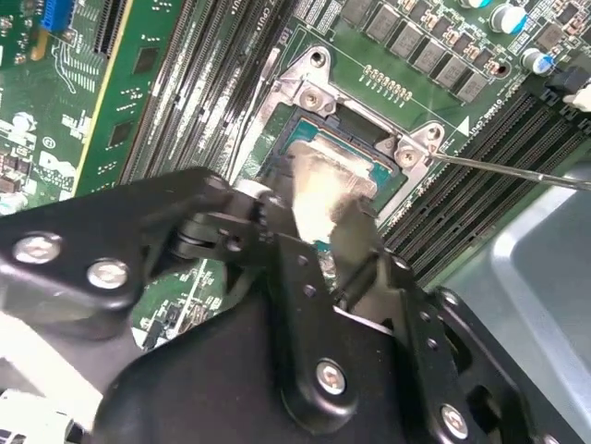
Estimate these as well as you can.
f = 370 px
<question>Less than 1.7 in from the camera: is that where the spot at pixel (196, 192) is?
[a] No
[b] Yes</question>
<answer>[a] No</answer>
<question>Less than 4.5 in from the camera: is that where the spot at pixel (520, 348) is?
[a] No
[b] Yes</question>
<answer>[a] No</answer>
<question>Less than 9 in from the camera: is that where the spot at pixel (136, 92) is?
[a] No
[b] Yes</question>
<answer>[b] Yes</answer>
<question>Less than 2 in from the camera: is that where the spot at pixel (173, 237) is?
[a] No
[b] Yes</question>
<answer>[a] No</answer>
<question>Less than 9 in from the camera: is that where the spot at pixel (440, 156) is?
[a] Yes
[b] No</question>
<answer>[a] Yes</answer>
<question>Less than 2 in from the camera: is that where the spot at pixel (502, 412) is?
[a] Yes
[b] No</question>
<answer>[b] No</answer>
